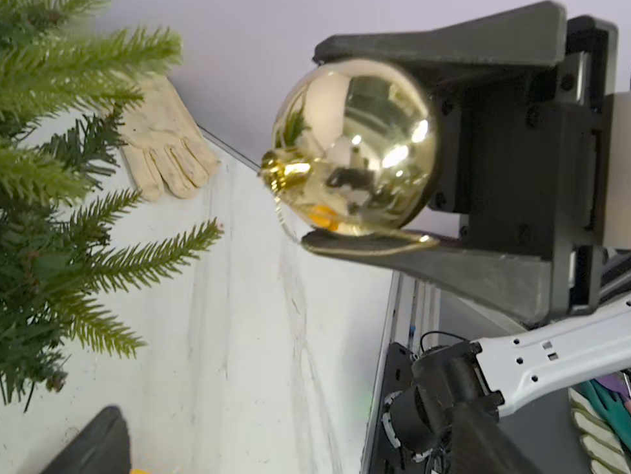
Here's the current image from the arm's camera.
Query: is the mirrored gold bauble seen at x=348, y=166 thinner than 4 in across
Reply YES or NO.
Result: YES
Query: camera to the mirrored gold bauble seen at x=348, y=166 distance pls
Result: Approximately 12.7 cm.
